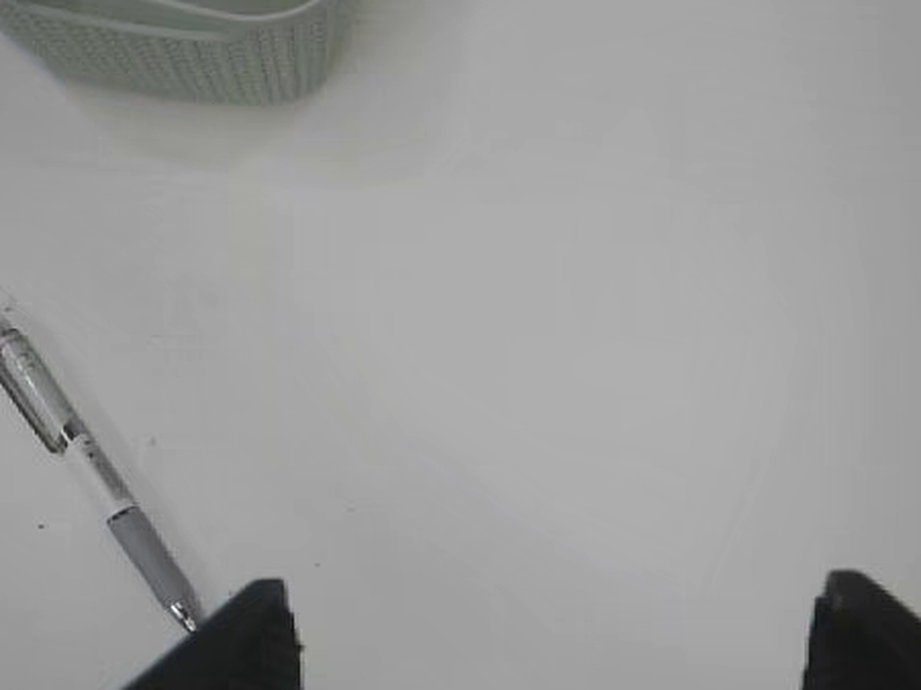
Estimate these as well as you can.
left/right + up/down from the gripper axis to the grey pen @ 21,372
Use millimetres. 196 mm left, 78 mm down
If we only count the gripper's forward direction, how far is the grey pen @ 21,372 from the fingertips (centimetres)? ~25.9 cm
